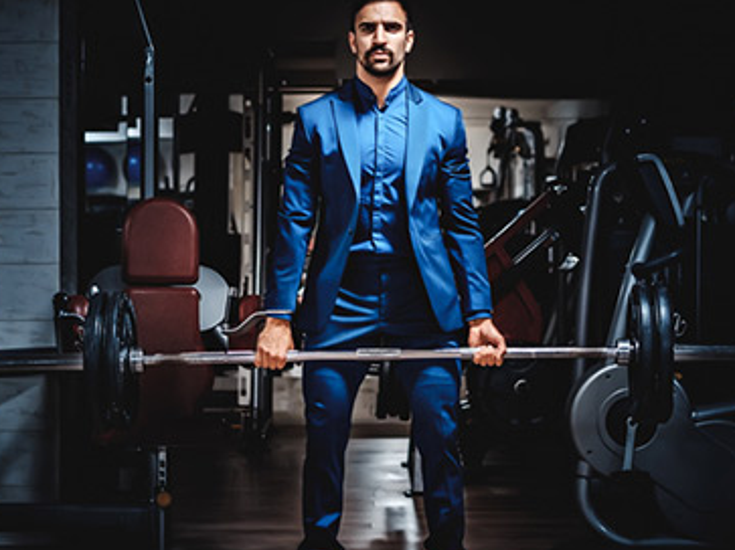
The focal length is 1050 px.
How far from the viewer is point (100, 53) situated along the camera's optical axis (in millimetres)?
6029

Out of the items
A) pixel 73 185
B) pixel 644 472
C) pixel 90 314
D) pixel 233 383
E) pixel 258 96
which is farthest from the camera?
pixel 233 383

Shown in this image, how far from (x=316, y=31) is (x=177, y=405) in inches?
175

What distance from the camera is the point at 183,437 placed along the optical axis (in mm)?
3238

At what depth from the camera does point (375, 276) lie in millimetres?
2886

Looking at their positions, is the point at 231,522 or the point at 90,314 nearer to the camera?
the point at 90,314

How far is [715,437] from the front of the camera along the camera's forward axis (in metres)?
3.30

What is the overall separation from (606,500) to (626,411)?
778 mm

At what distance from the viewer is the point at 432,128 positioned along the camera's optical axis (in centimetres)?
291

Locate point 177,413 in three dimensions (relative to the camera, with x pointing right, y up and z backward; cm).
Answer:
(-60, -44, -329)

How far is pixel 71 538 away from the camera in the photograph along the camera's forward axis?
12.0 feet

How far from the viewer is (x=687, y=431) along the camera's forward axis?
3.30 meters

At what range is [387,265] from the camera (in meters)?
2.88

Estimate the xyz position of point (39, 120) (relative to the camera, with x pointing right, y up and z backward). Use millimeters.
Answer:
(-1202, 568, -3788)

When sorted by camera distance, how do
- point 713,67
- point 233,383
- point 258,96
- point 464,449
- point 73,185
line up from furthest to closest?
point 233,383, point 713,67, point 258,96, point 464,449, point 73,185

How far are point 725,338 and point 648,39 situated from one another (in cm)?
401

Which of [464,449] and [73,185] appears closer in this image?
[73,185]

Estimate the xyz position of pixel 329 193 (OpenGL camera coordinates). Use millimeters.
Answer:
(-106, 225, -2879)

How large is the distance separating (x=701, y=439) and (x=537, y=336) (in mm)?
1531

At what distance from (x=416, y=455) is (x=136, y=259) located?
1.94 meters

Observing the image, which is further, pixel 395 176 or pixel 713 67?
pixel 713 67

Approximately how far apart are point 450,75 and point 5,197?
471 cm

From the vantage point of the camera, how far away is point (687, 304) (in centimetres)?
426
